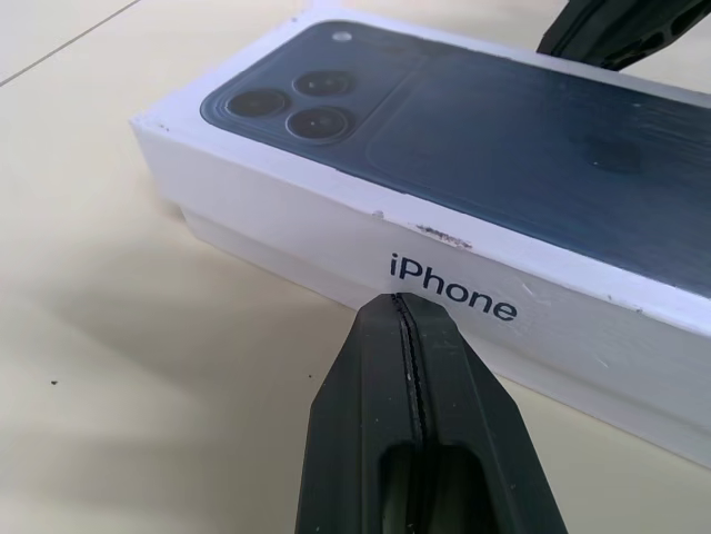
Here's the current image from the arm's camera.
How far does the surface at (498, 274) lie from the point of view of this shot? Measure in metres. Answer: About 0.081 m
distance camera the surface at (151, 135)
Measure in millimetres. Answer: About 106 mm
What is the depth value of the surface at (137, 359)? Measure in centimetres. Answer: About 11.9 cm
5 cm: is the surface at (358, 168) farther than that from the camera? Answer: Yes
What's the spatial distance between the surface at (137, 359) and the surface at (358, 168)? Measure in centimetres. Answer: About 8.0 cm
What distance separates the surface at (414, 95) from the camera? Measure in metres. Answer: About 0.119 m
